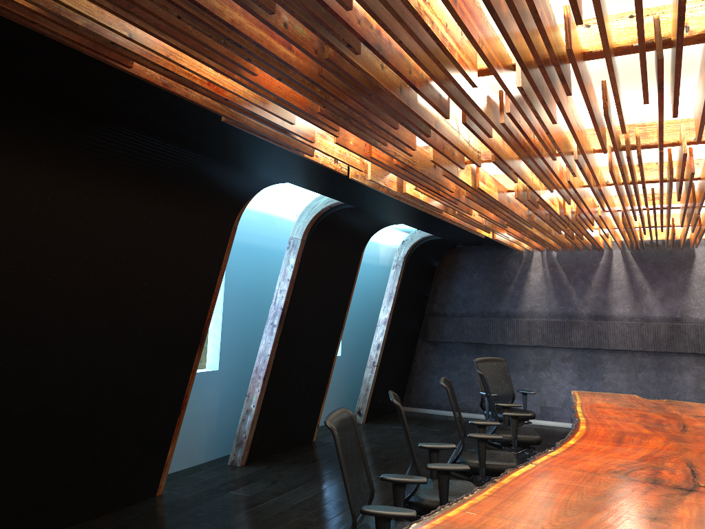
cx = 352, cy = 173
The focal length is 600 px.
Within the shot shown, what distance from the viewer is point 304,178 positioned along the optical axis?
5712 millimetres

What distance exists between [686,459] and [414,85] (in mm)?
3587

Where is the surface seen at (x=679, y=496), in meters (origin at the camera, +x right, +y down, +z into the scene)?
(1.89, 1.87, 3.50)

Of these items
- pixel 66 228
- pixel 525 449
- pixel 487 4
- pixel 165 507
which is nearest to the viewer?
pixel 487 4

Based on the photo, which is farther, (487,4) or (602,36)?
(602,36)

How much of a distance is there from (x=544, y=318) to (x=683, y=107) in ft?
20.8

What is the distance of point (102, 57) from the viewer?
275 cm

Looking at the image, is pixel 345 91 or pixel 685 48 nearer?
pixel 345 91

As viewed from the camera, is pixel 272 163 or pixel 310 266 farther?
pixel 310 266

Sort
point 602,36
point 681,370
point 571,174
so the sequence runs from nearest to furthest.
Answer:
point 602,36
point 571,174
point 681,370

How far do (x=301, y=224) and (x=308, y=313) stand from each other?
1.23m

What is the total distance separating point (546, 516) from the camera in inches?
122

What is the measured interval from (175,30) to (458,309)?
9.72 metres

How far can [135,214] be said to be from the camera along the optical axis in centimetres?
503

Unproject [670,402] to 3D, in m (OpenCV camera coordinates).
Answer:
(3.89, 2.79, 7.37)

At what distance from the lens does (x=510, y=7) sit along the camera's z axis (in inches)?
86.0

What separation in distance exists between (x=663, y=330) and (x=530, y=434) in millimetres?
4505

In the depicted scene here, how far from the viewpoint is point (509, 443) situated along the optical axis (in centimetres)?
633

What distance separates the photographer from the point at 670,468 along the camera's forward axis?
13.6 feet

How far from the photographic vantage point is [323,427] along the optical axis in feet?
31.4

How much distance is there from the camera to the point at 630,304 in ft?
32.9

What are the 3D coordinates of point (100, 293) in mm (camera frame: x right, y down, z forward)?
(-2031, 965, 4860)

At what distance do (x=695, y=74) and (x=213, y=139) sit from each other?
11.7 feet
